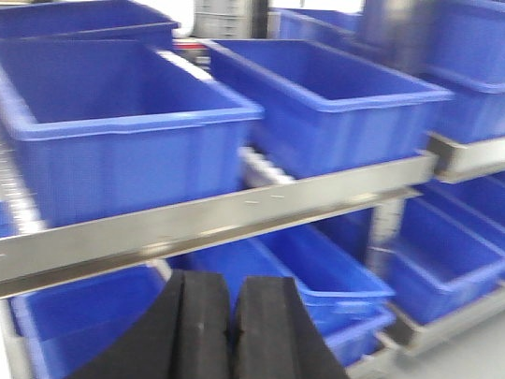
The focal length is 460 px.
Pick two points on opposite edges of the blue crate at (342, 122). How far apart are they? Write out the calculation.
Real span ≈ 47.8 cm
Edges: (220, 80), (419, 149)
Span in the image = √((419 - 220)² + (149 - 80)²) = 211 px
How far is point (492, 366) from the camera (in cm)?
161.2
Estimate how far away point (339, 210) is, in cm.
94.8
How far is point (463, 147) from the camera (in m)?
1.079
